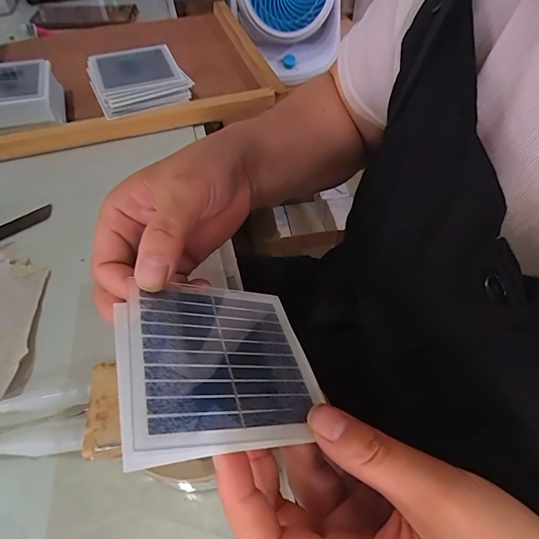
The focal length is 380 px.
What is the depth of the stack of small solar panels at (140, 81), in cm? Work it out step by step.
Edges: (98, 103), (191, 79)
Real size ≈ 11.4 cm
Apparent size = √((191 - 98)² + (103 - 79)²) = 96 px
Depth = focal length · real size / apparent size = 380 · 11.4 / 96 = 45.1 cm
